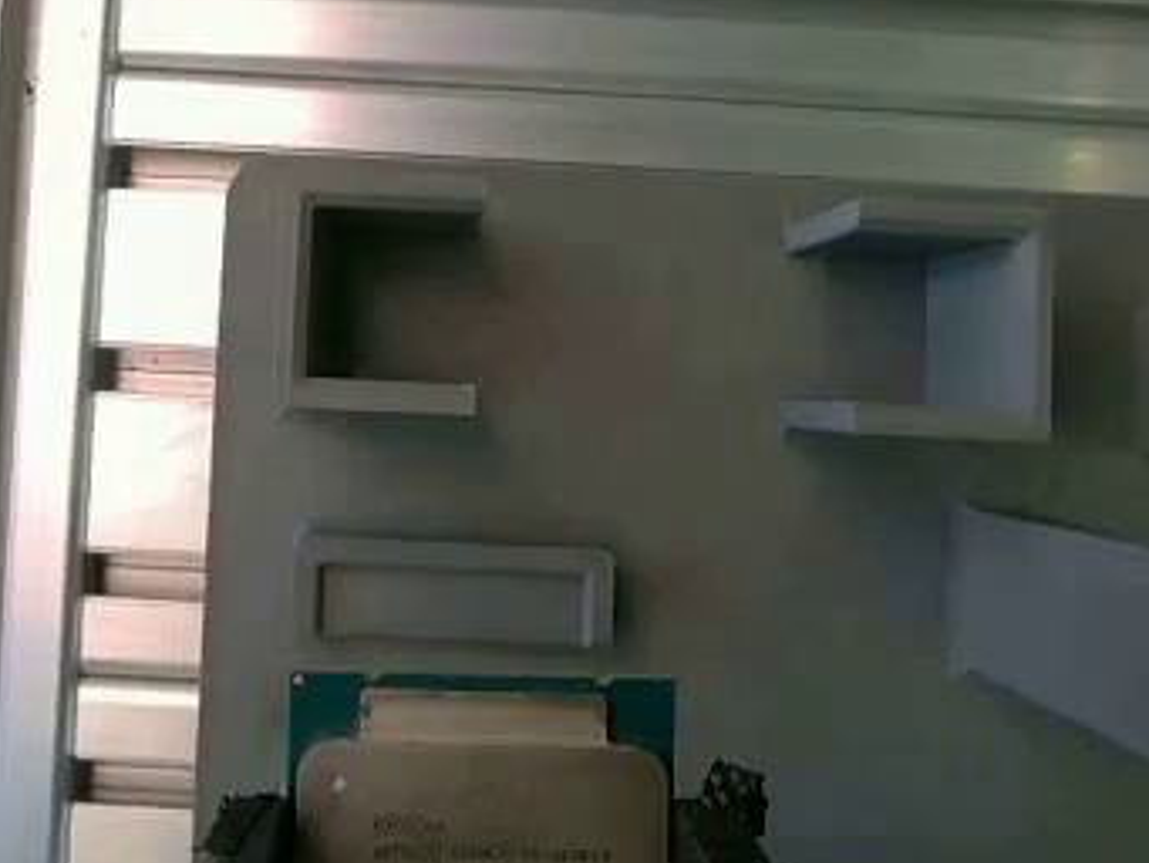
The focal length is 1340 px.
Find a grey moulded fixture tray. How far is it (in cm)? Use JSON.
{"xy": [935, 321], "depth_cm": 25.1}
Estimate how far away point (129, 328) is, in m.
0.263
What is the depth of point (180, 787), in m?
0.259
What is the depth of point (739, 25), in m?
0.265
